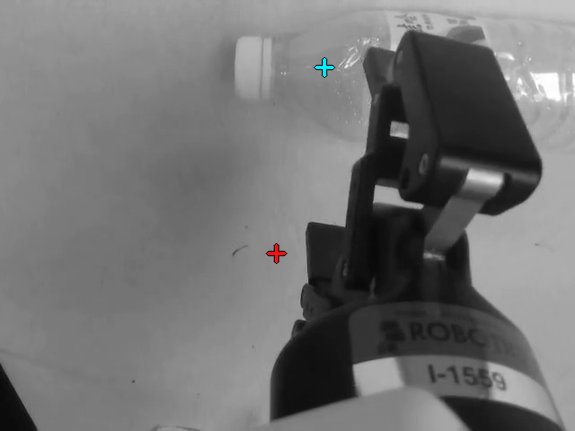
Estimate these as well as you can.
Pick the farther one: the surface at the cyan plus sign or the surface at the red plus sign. The surface at the red plus sign
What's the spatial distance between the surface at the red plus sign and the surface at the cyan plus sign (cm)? 18.6 centimeters
